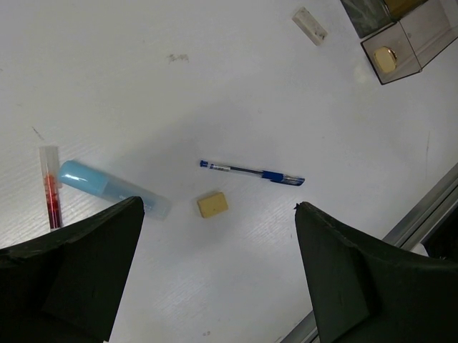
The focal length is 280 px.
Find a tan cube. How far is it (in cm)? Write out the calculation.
Pixel: (212, 205)
Opposite edges: (200, 210), (225, 200)
Size in the image = sqrt((225 - 200)**2 + (210 - 200)**2) = 27 px
Actual size ~ 3.3 cm
Distance = focal length * actual size / size in the image = 280 * 3.3 / 27 = 34.2 cm
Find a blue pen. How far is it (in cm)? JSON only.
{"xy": [279, 178], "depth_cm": 37.5}
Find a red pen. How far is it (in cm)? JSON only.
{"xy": [48, 153], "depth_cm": 28.6}
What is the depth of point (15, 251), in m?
0.076
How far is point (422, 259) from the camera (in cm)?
7.1
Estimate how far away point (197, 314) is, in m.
0.338
